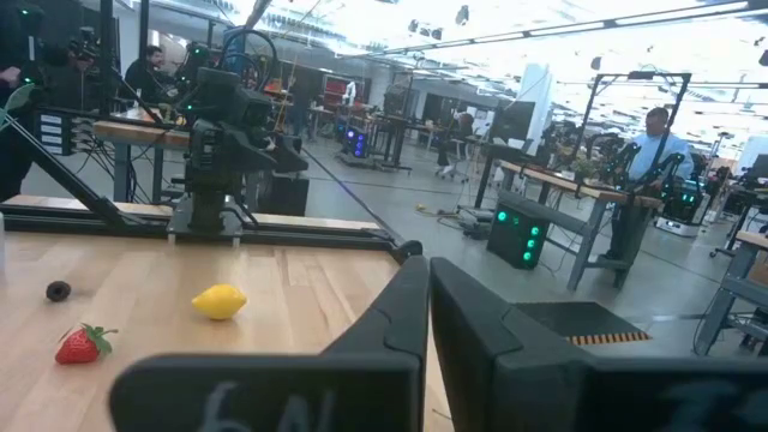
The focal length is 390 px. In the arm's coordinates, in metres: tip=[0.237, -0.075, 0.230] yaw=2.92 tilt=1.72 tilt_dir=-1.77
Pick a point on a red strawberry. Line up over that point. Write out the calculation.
Red strawberry: pixel (87, 343)
Where the gripper would land: below the picture
Gap right in the picture ≈ -0.262 m
Gap up in the picture ≈ 0.240 m
Picture right, in the arm's axes = (cos(yaw), sin(yaw)) = (cos(2.92), sin(2.92)) = (-0.976, 0.220)
Picture up, in the arm's axes = (-sin(yaw), cos(yaw)) = (-0.220, -0.976)
Move = gap right × picture right + gap up × picture up = -0.262 × (-0.976, 0.220) + 0.240 × (-0.220, -0.976) = (0.203, -0.292) m
New position = tip + move = (0.237, -0.075) + (0.203, -0.292) = (0.440, -0.367) m
Distance to move = √(0.203² + (-0.292)²) = 0.356 m
Lined up before the move (within 0.02 m)? 0.356 ≥ 0.02, so no
